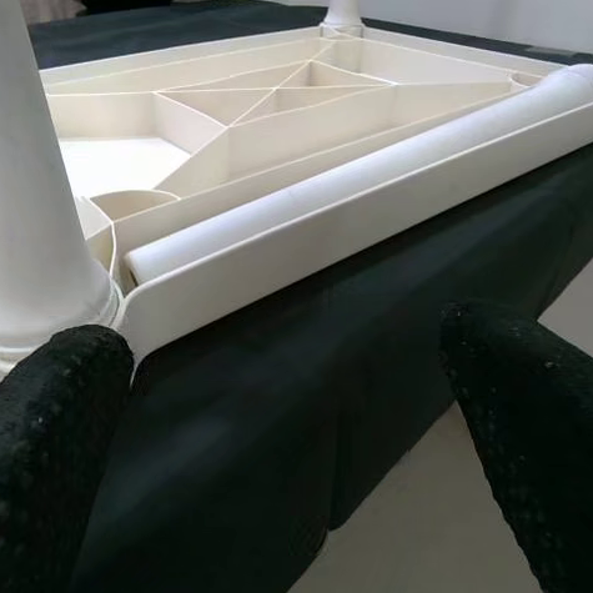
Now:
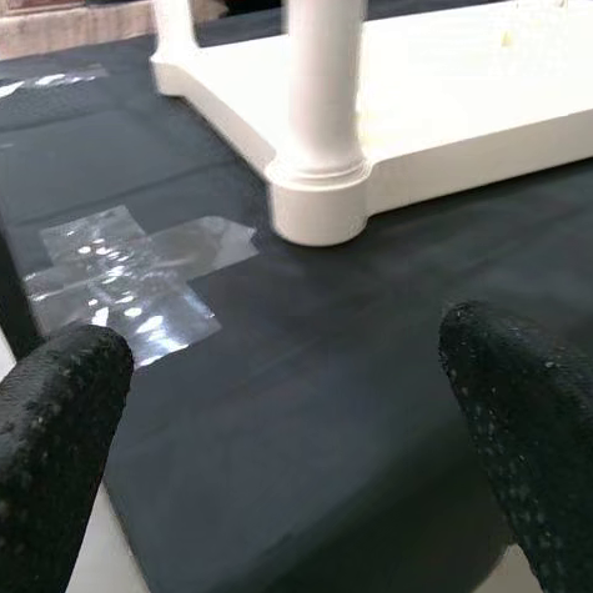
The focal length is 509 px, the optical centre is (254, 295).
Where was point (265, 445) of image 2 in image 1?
hidden
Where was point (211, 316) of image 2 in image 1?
hidden
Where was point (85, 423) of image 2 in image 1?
on the gripper
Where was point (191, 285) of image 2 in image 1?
out of view
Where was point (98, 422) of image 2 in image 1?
on the gripper
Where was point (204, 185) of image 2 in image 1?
hidden
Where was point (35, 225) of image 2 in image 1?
out of view
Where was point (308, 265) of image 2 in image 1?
hidden
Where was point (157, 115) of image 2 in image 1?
out of view
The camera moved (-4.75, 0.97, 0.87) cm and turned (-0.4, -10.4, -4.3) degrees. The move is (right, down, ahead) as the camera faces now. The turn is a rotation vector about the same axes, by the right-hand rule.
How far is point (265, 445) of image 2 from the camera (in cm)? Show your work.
Match in image 1: hidden, so can't triangulate
Depth ≈ 17.5 cm
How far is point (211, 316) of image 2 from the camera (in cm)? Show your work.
Match in image 1: hidden, so can't triangulate
Depth ≈ 23.3 cm
